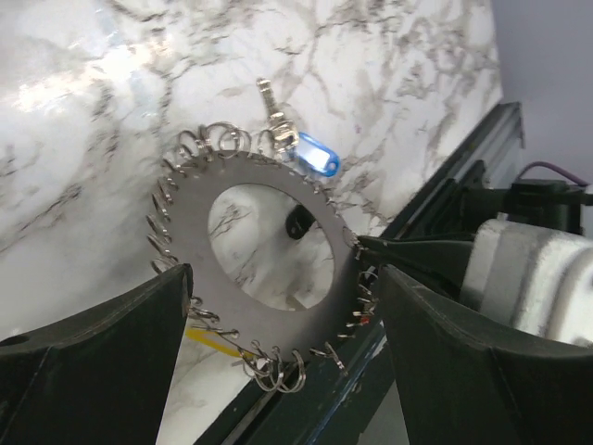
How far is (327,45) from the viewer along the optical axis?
30.1cm

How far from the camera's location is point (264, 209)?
26.4 centimetres

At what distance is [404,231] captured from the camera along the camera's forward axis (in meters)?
0.409

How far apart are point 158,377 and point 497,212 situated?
45.1 centimetres

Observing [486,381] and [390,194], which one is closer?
[486,381]

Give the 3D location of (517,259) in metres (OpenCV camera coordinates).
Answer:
(0.062, 0.009, 0.102)

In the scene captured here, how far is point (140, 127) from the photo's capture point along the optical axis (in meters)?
0.199

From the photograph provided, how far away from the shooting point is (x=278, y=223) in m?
0.274

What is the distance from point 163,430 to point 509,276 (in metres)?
0.214

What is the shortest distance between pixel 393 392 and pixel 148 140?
14.44 inches

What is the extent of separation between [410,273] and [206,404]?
0.158m

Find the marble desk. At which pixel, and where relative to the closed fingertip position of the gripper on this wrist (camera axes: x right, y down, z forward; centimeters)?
[74, 74], offset (-10.3, -9.3, 2.6)

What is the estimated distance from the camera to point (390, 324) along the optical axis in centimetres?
13.2

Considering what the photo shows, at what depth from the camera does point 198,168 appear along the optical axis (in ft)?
0.717

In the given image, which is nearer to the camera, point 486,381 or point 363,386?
point 486,381

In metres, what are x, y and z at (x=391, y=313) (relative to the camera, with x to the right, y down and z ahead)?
(0.034, 0.032, 0.132)

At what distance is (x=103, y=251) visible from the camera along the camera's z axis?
0.189m

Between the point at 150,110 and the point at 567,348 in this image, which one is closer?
the point at 567,348

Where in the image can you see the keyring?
[183, 241]
